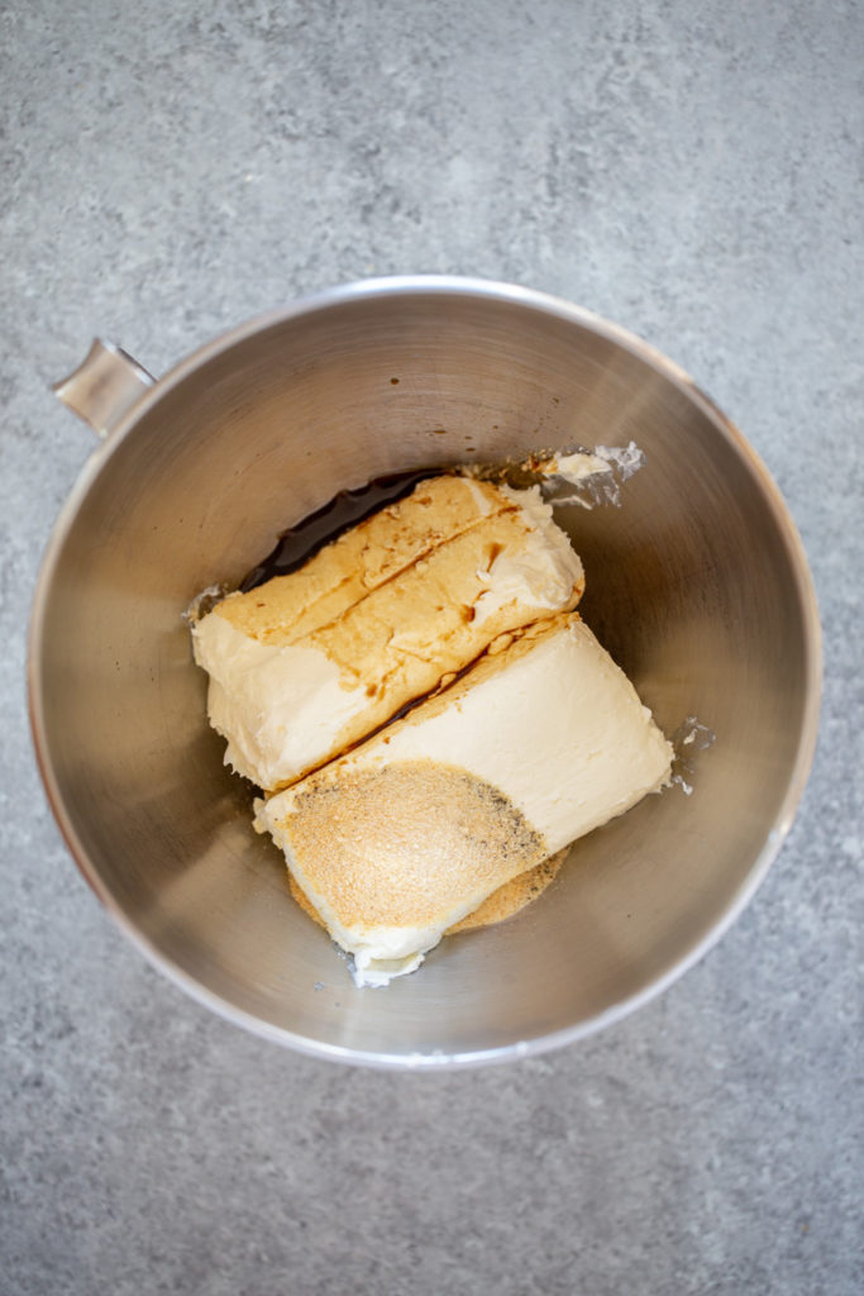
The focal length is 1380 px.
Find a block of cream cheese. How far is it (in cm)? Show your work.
Location: (467, 792)
Opposite edges: (311, 901), (626, 680)
Size in pixels = √((626 - 311)² + (901 - 680)²) = 385 px
Actual size ≈ 11.5 cm
Distance = focal length · actual size / size in pixels = 1380 · 11.5 / 385 = 41.2 cm
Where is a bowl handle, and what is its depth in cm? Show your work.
Location: (104, 386)
Opposite edges: (72, 413), (137, 361)
Size in pixels = √((137 - 72)² + (413 - 361)²) = 83 px
Actual size ≈ 2.1 cm
Distance = focal length · actual size / size in pixels = 1380 · 2.1 / 83 = 34.9 cm
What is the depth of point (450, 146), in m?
0.45
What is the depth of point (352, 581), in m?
0.43
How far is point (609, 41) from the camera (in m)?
0.46
